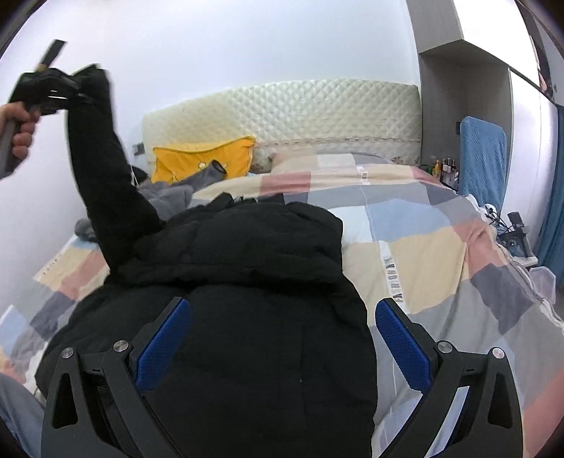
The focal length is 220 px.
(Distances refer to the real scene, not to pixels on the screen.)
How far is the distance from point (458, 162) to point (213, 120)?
1.53 metres

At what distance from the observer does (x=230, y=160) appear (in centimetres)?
104.0

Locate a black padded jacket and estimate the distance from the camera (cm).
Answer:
(247, 283), 32.0 cm

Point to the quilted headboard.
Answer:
[283,113]

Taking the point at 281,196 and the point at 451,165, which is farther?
the point at 451,165

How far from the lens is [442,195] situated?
0.65m

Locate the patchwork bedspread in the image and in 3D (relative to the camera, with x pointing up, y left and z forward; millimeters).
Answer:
(428, 229), at (1, -386, 496)

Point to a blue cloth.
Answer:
(482, 157)

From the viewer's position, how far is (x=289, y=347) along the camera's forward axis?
24.7 centimetres

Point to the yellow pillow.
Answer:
(207, 160)

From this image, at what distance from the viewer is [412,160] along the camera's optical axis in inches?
43.01

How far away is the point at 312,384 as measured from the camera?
200 mm

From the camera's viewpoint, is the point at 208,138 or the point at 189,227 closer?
the point at 189,227

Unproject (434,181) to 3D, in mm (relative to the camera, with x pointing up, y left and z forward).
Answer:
(210, -657, 780)

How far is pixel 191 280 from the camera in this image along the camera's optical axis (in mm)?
330

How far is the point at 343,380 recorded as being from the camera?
0.20 meters

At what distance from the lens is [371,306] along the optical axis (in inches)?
12.91

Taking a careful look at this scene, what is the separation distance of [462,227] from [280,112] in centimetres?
100.0

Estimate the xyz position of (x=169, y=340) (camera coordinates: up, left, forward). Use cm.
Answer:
(-5.0, 5.0, 8.1)

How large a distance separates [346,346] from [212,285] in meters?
0.21

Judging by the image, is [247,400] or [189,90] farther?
[189,90]

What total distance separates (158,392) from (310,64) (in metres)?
1.40

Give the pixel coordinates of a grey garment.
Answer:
(167, 196)
